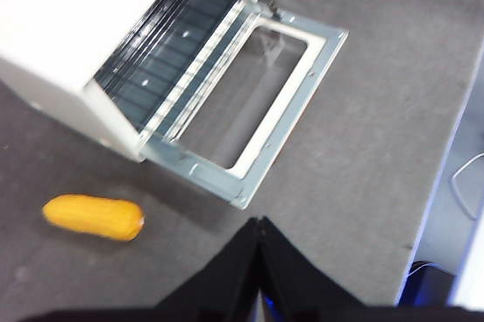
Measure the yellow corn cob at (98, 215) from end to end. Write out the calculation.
Actual span ~ 13.1 cm
Edges: (44, 207), (142, 223)
Span in the image = sqrt((142 - 44)**2 + (223 - 207)**2) = 99 px
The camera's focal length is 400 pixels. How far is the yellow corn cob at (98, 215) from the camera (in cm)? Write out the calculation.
Depth = focal length * actual span / span in the image = 400 * 13.1 / 99 = 52.9 cm
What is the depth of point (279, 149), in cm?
49.5
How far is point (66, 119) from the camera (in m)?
0.524
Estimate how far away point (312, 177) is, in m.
0.524
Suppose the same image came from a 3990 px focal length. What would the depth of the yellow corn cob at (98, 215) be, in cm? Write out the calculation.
Depth = focal length * actual span / span in the image = 3990 * 13.1 / 99 = 528.0 cm
